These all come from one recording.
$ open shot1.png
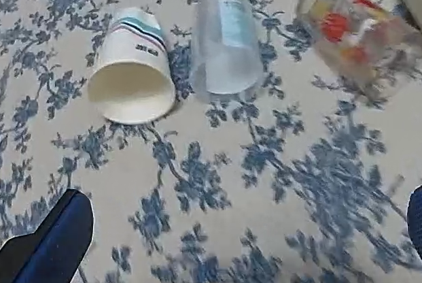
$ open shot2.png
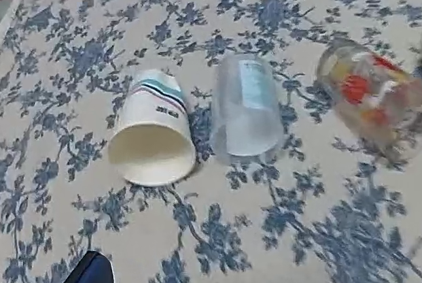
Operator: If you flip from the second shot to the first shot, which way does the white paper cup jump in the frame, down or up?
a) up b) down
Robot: a) up
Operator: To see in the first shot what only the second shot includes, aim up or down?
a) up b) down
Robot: a) up
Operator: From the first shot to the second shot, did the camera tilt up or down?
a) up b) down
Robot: a) up
